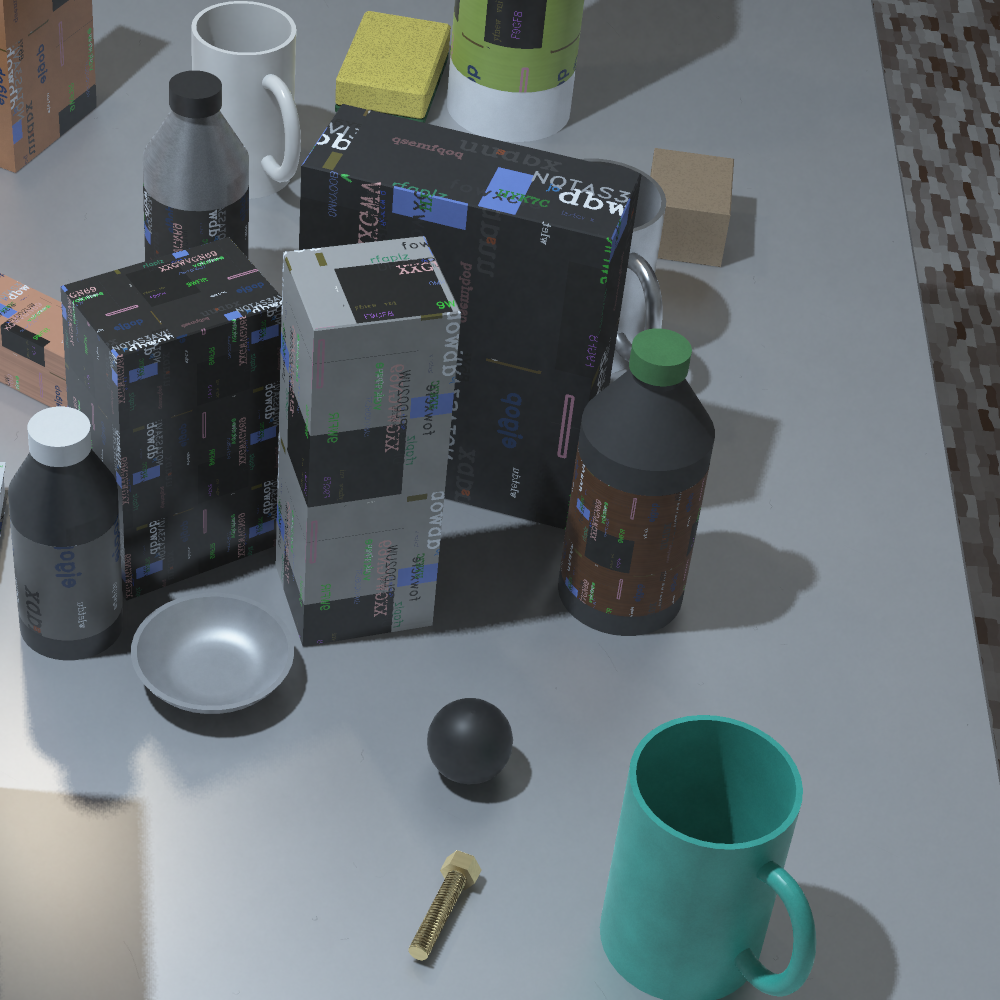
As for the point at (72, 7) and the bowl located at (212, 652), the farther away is the point at (72, 7).
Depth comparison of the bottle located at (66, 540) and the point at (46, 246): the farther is the point at (46, 246).
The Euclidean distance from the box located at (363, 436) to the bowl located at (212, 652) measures 6.2 inches.
